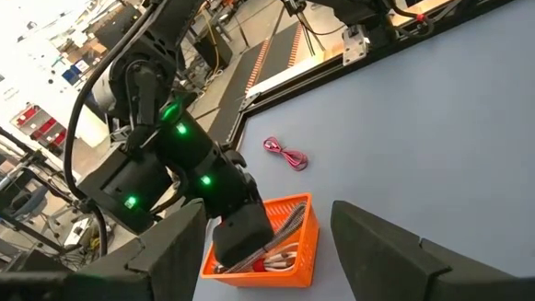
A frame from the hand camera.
The approach depth from the fingertips to the orange tray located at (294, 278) is about 19 centimeters.
For pointing at the orange tray, the required shift in the wrist image is down.
In the left-right direction, the orange tray is displaced from the claw by 5 centimeters right.
